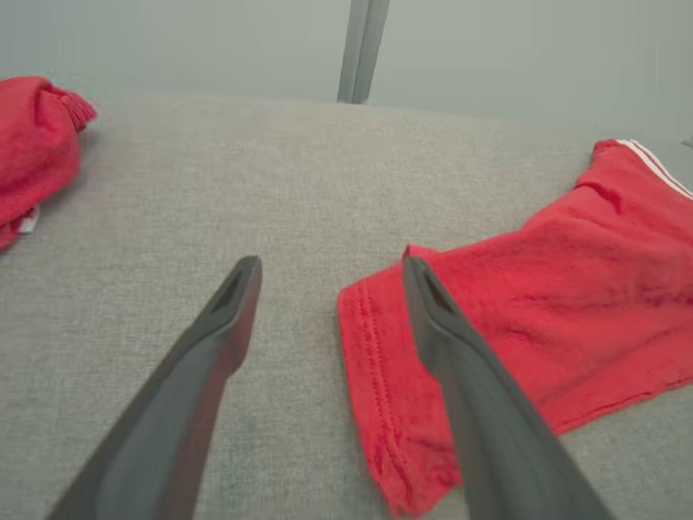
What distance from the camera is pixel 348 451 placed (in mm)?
162

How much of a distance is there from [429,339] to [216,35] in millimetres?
700

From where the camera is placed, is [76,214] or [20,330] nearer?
[20,330]

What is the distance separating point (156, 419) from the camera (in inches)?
2.33

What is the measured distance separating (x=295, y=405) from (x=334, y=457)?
0.028 metres

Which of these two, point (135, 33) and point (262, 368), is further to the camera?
point (135, 33)

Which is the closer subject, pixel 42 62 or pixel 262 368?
pixel 262 368

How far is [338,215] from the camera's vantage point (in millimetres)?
255

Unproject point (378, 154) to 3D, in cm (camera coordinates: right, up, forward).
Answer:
(2.9, 9.9, 32.6)

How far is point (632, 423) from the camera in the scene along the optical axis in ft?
0.651

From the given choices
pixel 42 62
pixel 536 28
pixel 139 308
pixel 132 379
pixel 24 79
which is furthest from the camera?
pixel 536 28

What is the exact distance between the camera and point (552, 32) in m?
0.716

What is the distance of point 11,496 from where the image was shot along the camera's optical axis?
12.4 centimetres

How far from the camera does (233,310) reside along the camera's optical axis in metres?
0.082

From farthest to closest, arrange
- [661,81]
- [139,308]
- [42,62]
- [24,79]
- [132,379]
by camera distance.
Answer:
[661,81], [42,62], [24,79], [139,308], [132,379]

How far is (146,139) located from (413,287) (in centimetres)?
29.1

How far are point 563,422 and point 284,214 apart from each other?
202 mm

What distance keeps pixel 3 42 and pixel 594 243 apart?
86.3cm

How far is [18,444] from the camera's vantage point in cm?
13.4

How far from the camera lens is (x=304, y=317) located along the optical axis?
19.7cm

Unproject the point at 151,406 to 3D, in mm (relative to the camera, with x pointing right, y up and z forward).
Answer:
(-35, -26, 60)

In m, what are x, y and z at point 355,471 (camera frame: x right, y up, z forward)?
(0.004, -0.094, 0.158)
